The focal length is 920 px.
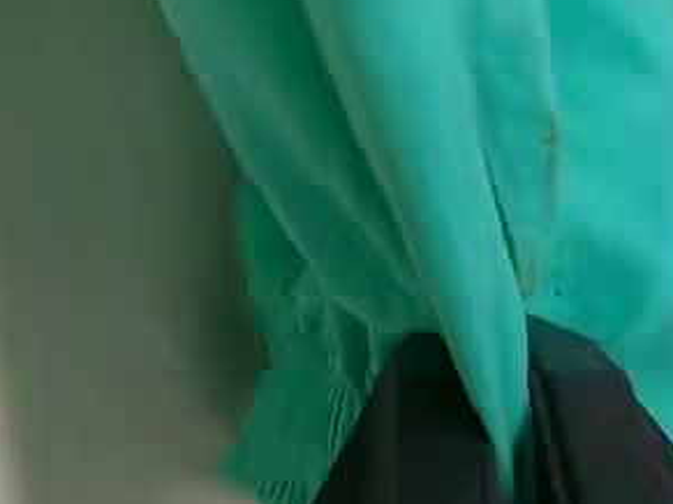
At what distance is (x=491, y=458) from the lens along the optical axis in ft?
0.219

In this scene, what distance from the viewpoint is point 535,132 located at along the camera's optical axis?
8.8 cm

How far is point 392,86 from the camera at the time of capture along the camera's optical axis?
0.225 ft

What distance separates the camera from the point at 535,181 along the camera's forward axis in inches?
3.45

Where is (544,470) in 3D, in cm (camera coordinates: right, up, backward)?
(1.6, -1.6, -6.8)

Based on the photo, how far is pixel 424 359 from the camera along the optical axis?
7.3cm

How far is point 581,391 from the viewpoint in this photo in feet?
0.231

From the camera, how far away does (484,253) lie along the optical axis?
0.234ft

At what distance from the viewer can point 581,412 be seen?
0.227 feet

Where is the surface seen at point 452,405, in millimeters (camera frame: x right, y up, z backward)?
(9, -12, -70)

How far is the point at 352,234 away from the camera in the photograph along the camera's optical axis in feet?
0.275
